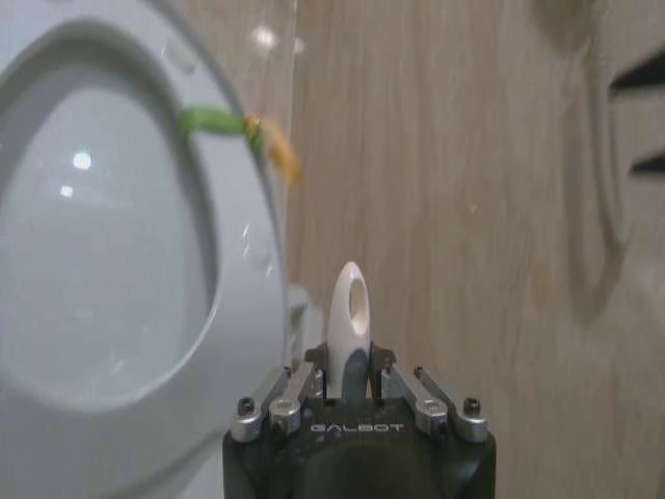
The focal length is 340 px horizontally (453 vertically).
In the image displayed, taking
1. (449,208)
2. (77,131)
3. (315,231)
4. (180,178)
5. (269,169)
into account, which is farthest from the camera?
(315,231)

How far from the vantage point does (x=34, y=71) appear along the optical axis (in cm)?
32.3

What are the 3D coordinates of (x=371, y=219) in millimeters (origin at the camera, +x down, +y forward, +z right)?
(-54, 734, 81)

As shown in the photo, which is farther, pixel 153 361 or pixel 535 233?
pixel 535 233

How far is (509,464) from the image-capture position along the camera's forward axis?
0.502m

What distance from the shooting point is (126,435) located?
0.972ft

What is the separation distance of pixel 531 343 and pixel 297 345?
476 mm

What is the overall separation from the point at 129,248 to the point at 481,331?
1.691ft

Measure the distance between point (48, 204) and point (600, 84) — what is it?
27.65 inches

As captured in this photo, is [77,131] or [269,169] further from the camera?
[269,169]

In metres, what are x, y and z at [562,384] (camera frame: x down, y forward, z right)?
(0.139, 0.469, 0.324)

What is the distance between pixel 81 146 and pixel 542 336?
62.3cm

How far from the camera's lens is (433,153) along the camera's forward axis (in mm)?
652

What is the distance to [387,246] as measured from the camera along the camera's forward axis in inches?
27.51

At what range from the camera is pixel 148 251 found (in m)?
0.389

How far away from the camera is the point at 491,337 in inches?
21.27

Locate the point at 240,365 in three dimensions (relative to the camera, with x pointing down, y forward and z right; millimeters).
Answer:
(94, 376, -105)

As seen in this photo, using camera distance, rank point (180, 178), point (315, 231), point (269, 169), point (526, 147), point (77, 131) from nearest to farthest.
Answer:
point (77, 131), point (180, 178), point (269, 169), point (526, 147), point (315, 231)

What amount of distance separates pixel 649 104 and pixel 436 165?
0.302 metres

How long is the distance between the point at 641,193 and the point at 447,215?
268 millimetres

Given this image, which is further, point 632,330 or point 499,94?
point 499,94

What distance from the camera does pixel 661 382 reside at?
0.403 m

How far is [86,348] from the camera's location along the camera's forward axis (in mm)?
331
